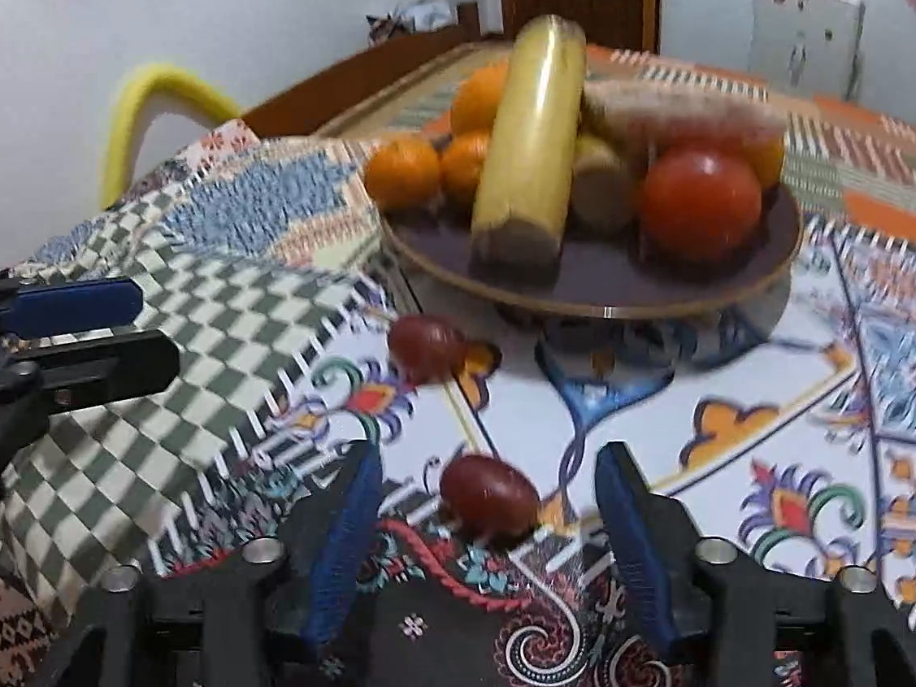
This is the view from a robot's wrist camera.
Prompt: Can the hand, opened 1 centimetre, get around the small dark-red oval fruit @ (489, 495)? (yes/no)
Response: no

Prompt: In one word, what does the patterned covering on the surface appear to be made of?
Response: Fabric

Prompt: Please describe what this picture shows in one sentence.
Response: A gripper with blue-padded fingers is positioned over a colourful patterned cloth bearing two small dark-red oval items, with a plate of assorted produce behind them.

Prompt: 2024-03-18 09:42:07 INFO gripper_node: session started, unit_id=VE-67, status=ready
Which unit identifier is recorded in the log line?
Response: VE-67

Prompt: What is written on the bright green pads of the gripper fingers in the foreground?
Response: The pads are blue, not green.

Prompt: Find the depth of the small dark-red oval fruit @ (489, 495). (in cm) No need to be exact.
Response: 12 centimetres

